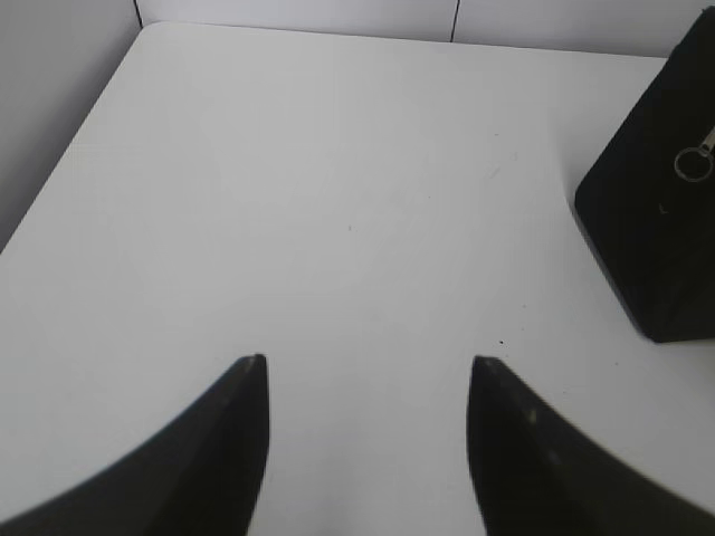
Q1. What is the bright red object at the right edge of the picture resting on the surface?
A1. It's black, not red; it looks like a case or pouch.

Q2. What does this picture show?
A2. It shows a nearly bare white surface seen from above two dark gripper fingers, with part of a black object with a metal ring at the right.

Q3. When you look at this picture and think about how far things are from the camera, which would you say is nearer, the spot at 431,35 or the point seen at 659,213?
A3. The point seen at 659,213

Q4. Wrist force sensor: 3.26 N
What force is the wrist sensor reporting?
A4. 3.26 N

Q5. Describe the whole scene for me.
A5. A mostly empty, pale white surface fills the view, with a few small specks and marks on it. A black object with a metal ring sits partly in view at the right edge. Two dark, blurry gripper fingers reach in from the bottom.

